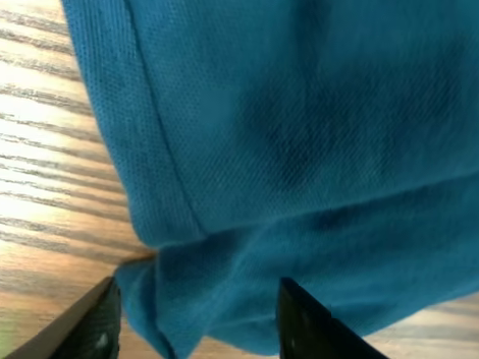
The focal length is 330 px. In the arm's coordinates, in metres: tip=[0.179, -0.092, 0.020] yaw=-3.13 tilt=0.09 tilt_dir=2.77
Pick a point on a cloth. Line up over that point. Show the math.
Cloth: pixel (310, 114)
Spot straight below the gripper: (195, 263)
Offset right in the image: about 0.029 m
Offset up in the image: about 0.050 m
Image right, in the arm's axes = (cos(yaw), sin(yaw)) = (cos(-3.13), sin(-3.13)) = (-1.000, -0.012)
Image up, in the arm's axes = (-sin(yaw), cos(yaw)) = (0.012, -1.000)
Move = offset right * image right + offset up * image up = 0.029 * (-1.000, -0.012) + 0.050 * (0.012, -1.000) = (-0.028, -0.050) m
Target = tip + move = (0.179, -0.092) + (-0.028, -0.050) = (0.151, -0.142) m
Length of the move = sqrt((-0.028)^2 + (-0.050)^2) = 0.057 m
Lined up already (within 0.02 m)? 0.057 >= 0.02, so no
